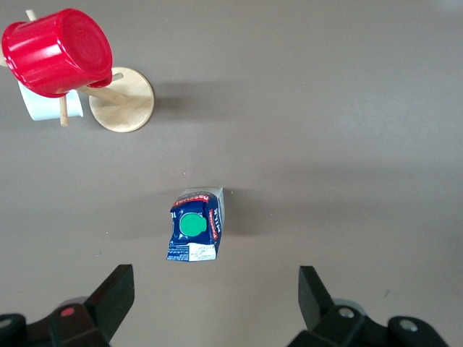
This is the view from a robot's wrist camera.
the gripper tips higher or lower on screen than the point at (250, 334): Higher.
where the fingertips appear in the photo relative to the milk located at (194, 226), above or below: Below.
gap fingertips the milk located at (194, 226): 22 cm.
